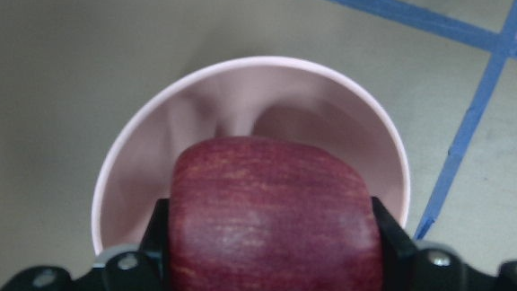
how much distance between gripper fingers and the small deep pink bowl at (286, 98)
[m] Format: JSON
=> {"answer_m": 0.063}
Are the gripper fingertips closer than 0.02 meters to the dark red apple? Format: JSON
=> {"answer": false}
